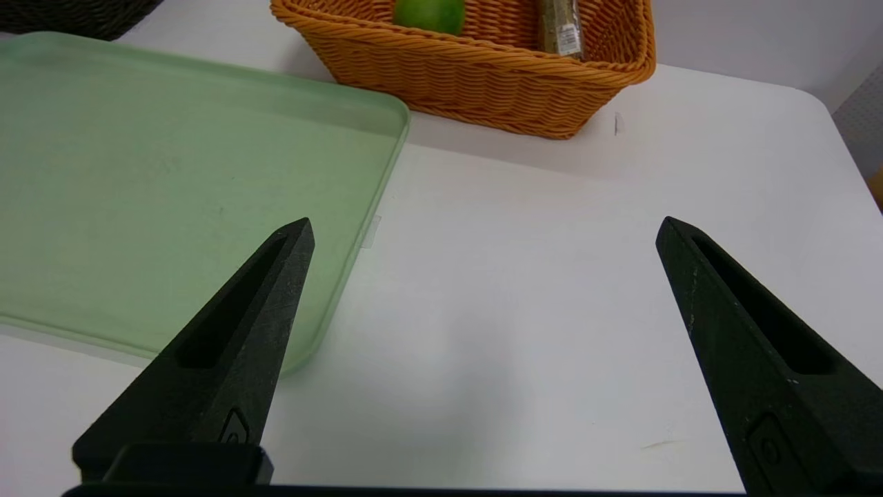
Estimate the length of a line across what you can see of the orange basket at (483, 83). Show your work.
Physical size ≈ 26.3 cm
Opposite edges: (328, 69), (655, 69)
Size in the image = 655 − 328 = 327 px
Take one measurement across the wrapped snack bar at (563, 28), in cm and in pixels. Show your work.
Physical size ≈ 3.7 cm
Opposite edges: (539, 29), (581, 28)
Size in the image = √((581 − 539)² + (29 − 28)²) = 42 px
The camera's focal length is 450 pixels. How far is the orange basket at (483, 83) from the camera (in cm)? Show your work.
Distance = focal length × physical size / size in the image = 450 × 26.3 / 327 = 36.2 cm
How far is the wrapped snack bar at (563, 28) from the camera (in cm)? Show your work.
Distance = focal length × physical size / size in the image = 450 × 3.7 / 42 = 39.6 cm
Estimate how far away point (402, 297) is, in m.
0.291
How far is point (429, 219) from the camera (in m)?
0.334
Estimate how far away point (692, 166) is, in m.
0.398
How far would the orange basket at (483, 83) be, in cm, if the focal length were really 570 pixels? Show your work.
Distance = focal length × physical size / size in the image = 570 × 26.3 / 327 = 45.8 cm
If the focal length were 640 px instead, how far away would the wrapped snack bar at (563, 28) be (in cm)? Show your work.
Distance = focal length × physical size / size in the image = 640 × 3.7 / 42 = 56.4 cm
